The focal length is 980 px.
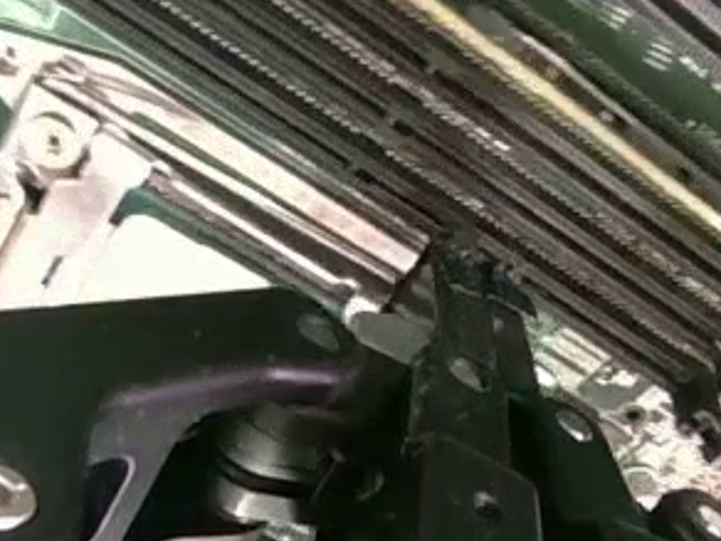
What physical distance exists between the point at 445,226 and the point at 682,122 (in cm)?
4.0

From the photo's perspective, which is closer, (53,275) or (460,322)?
(460,322)

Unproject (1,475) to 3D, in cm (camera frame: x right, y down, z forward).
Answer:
(-2.6, 1.5, 7.1)

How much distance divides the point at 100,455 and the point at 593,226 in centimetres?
10.1

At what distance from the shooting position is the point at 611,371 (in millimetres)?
178

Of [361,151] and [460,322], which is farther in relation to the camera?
[361,151]

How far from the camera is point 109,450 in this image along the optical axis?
0.284 ft

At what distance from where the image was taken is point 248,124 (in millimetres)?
158

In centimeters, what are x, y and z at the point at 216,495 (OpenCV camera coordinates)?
(-1.6, 2.4, 10.5)

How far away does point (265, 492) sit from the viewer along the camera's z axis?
0.106 meters

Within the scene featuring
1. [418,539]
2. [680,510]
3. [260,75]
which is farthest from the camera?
[260,75]

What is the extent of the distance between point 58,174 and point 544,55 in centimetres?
8.0

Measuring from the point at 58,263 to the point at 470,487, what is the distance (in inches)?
4.04

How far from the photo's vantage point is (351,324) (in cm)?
12.6

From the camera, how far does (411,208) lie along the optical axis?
162 mm

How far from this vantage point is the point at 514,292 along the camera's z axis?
15.2 centimetres

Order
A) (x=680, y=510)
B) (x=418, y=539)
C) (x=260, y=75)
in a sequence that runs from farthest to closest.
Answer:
(x=260, y=75) → (x=680, y=510) → (x=418, y=539)

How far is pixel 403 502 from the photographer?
90mm

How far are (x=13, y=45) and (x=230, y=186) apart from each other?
3.9cm

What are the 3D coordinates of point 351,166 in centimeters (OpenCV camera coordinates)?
(-0.1, -1.6, 15.8)

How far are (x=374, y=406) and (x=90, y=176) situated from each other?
0.072 metres

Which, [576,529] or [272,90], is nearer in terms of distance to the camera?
[576,529]

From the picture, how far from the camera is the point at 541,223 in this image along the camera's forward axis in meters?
0.160
